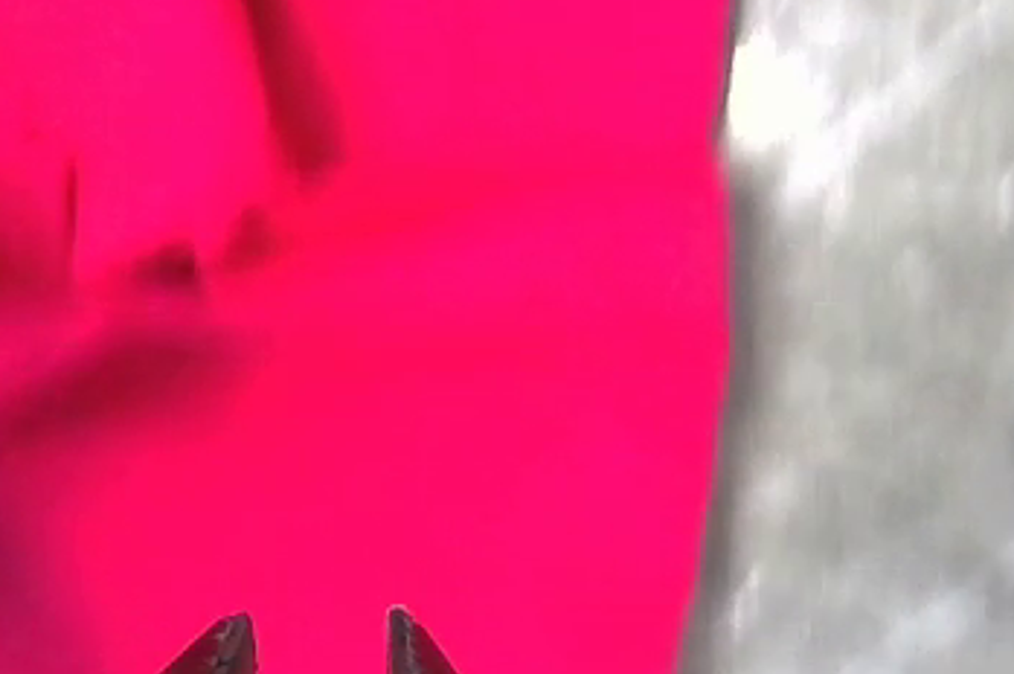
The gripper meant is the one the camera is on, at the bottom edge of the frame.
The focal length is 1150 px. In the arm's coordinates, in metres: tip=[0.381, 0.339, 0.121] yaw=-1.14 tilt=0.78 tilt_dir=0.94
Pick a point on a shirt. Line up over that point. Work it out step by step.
Shirt: at (483, 396)
Spot straight below the gripper: (538, 505)
Offset right in the picture ≈ -0.012 m
Offset up in the picture ≈ 0.022 m
Picture right, in the arm's axes = (cos(yaw), sin(yaw)) = (cos(-1.14), sin(-1.14)) = (0.418, -0.909)
Picture up, in the arm's axes = (-sin(yaw), cos(yaw)) = (0.909, 0.418)
Move = offset right × picture right + offset up × picture up = -0.012 × (0.418, -0.909) + 0.022 × (0.909, 0.418) = (0.015, 0.020) m
Target = tip + move = (0.381, 0.339) + (0.015, 0.020) = (0.396, 0.359) m
Length of the move = √(0.015² + 0.020²) = 0.025 m
Already lined up (within 0.02 m)? 0.025 ≥ 0.02, so no
